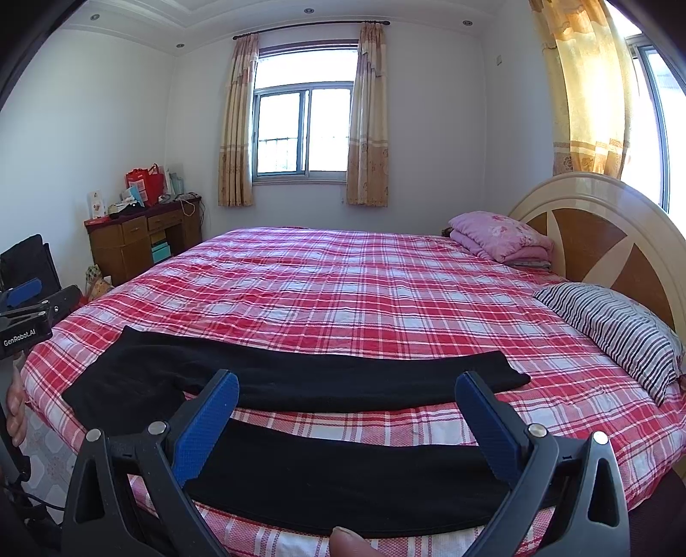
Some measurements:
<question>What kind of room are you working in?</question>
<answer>You are in a bedroom.</answer>
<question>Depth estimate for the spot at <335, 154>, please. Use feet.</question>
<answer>7</answer>
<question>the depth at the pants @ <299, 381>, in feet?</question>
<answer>1</answer>
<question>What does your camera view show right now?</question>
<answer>A pair of black pants lies spread out on a bed with a red and white plaid cover, in a bright room with curtained windows and a wooden desk in the corner.</answer>
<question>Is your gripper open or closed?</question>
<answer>It is open.</answer>
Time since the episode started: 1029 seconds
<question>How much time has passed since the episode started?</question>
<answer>1029 seconds</answer>
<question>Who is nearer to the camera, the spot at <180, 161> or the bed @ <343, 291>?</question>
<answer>bed @ <343, 291></answer>
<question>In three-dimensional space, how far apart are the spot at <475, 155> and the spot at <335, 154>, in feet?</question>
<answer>4</answer>
